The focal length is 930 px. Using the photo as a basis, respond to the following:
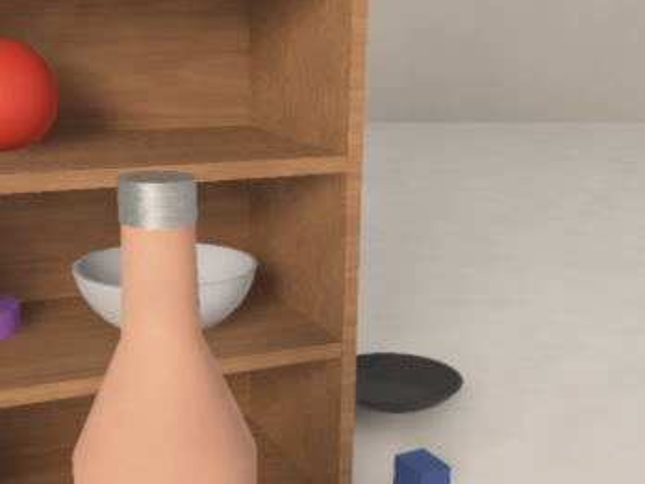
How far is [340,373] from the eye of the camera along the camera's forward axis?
0.660 metres

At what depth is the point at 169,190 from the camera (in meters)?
0.345

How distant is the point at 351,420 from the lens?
0.669 metres

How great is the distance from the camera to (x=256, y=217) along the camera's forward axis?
78.0 centimetres

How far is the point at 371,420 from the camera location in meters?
0.861

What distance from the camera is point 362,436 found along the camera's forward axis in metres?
0.826

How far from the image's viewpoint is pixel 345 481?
679 millimetres

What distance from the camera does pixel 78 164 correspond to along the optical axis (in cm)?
56.9
